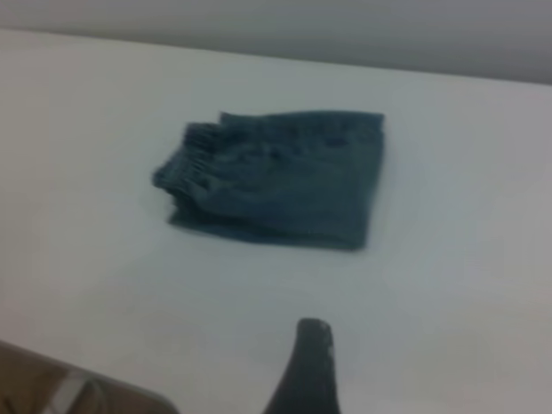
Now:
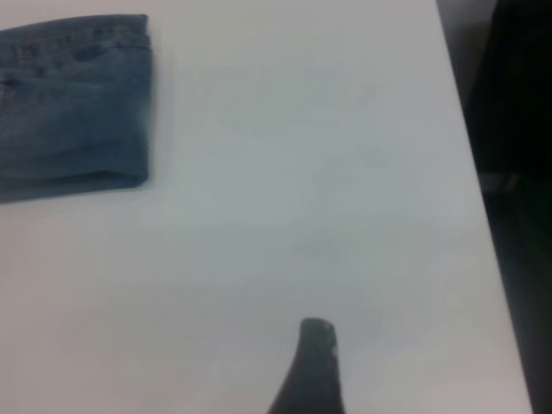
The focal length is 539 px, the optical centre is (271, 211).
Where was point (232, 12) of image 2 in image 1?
[457, 120]
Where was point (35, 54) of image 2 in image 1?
[294, 136]
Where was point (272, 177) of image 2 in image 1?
[469, 268]
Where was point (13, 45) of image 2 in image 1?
[280, 126]
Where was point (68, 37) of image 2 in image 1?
[321, 126]
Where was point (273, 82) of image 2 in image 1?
[484, 185]
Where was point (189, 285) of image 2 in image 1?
[383, 341]
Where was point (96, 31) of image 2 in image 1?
[343, 124]
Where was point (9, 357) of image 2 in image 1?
[242, 359]
